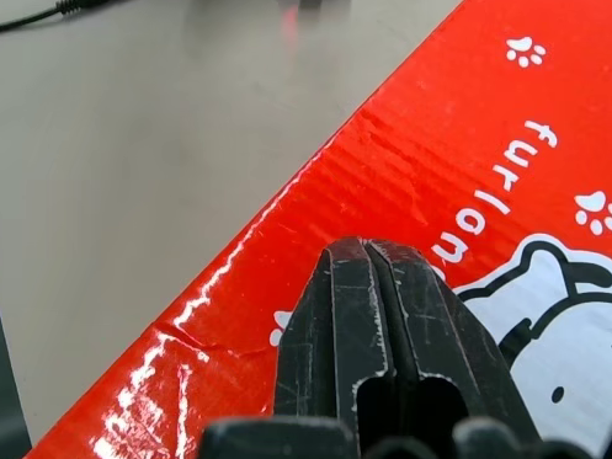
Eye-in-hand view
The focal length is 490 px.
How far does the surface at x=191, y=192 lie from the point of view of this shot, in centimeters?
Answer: 19.3 cm from the camera.
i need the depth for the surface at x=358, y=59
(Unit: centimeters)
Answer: About 21.3 cm.
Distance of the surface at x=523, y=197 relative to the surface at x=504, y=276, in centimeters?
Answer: They're about 2.5 cm apart.
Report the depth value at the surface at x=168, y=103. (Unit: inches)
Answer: It's 8.7 in away.
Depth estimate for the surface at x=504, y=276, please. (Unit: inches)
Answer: That's 4.5 in.
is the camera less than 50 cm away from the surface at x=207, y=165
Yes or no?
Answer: Yes
